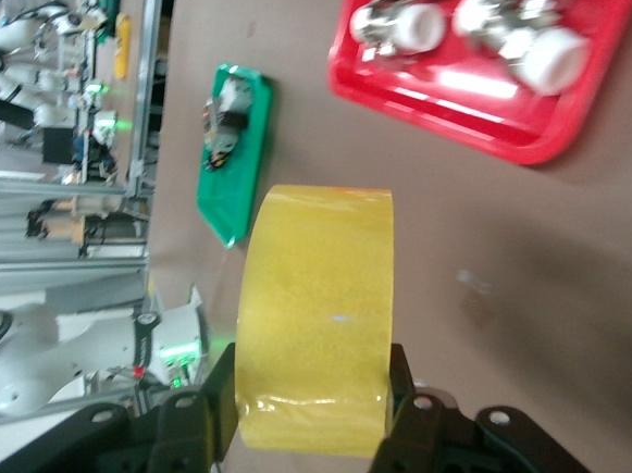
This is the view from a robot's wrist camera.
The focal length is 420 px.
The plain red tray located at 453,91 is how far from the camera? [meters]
Approximately 0.40 meters.

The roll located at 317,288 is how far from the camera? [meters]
Approximately 0.14 meters.

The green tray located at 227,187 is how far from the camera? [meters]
Approximately 0.90 meters.

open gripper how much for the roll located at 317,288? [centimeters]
Just about 5 centimeters.

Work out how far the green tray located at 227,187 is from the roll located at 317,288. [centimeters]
Roughly 80 centimeters.

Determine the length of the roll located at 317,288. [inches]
I'd put the roll located at 317,288 at 4 inches.

